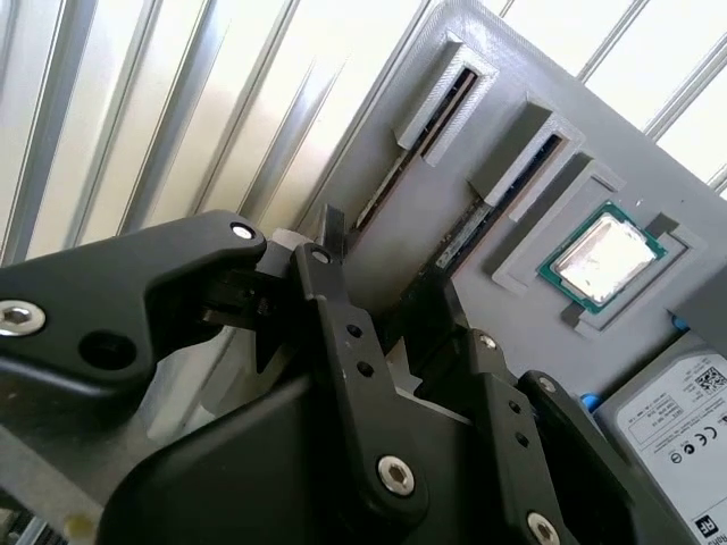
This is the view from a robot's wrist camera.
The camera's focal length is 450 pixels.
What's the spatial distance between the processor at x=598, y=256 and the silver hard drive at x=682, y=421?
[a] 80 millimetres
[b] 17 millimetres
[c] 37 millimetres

[a]

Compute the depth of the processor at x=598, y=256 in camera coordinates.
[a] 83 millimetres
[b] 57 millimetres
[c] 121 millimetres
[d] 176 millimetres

[d]

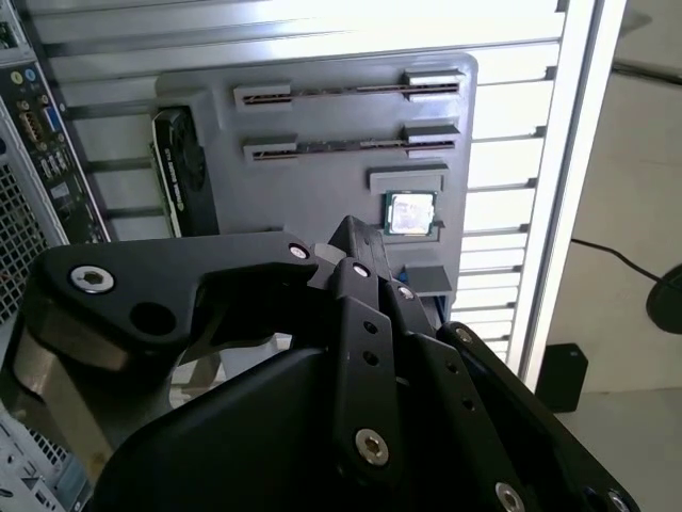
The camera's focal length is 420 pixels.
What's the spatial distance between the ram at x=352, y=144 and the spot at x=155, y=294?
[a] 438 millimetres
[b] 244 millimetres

[b]

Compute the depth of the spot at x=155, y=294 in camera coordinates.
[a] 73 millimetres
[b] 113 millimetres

[a]

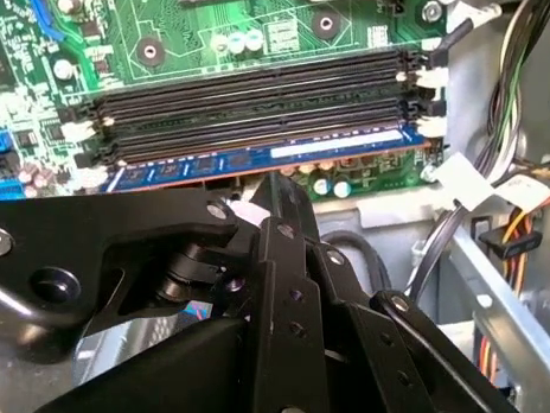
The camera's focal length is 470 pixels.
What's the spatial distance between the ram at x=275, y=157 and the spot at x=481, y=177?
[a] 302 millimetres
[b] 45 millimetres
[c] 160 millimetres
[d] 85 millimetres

[d]

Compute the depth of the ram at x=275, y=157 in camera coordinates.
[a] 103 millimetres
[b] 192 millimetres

[b]

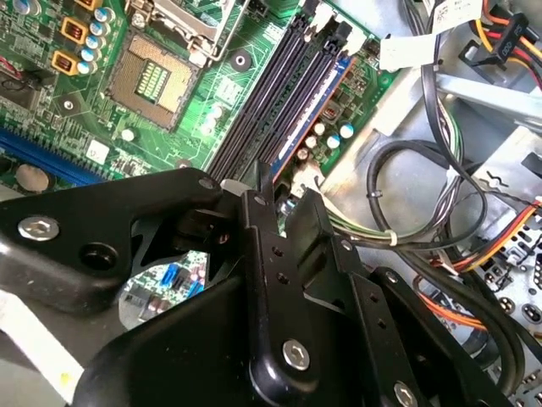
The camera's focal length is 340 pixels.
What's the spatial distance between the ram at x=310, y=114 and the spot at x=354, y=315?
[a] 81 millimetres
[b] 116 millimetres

[b]

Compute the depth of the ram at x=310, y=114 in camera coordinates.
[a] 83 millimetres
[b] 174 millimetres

[b]

